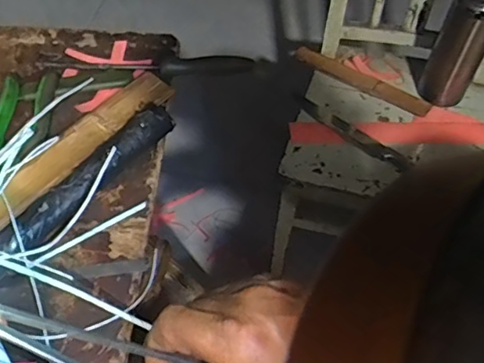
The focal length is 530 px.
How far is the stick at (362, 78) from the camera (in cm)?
91.0
